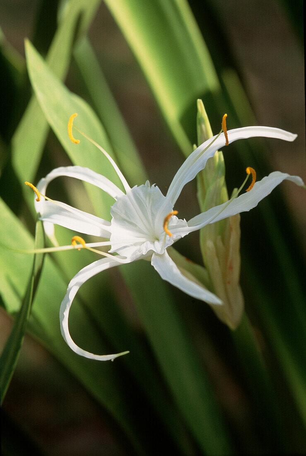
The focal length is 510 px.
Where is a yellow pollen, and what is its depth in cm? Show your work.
Position in the image: (225, 128)
Endpoints: (224, 114), (227, 145)
Size in the image = √((227 − 224)² + (145 − 114)²) = 31 px
Actual size ≈ 1.3 cm
Depth = focal length × actual size ÷ size in the image = 510 × 1.3 ÷ 31 = 21.4 cm
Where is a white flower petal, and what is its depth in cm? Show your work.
Position in the image: (210, 151)
Endpoints: (167, 193), (278, 128)
Size in the image = √((278 − 167)² + (193 − 128)²) = 129 px
Actual size ≈ 5.7 cm
Depth = focal length × actual size ÷ size in the image = 510 × 5.7 ÷ 129 = 22.5 cm
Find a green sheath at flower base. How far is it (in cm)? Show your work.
Position in the image: (218, 233)
Endpoints: (200, 100), (233, 328)
Size in the image = √((233 − 200)² + (328 − 100)²) = 230 px
Actual size ≈ 10.9 cm
Depth = focal length × actual size ÷ size in the image = 510 × 10.9 ÷ 230 = 24.2 cm
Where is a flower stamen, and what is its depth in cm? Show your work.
Position in the image: (99, 148)
Endpoints: (68, 120), (129, 189)
Size in the image = √((129 − 68)² + (189 − 120)²) = 92 px
Actual size ≈ 4.3 cm
Depth = focal length × actual size ÷ size in the image = 510 × 4.3 ÷ 92 = 23.8 cm
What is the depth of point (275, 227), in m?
0.301
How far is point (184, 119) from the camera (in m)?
0.284
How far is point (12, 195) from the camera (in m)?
0.299
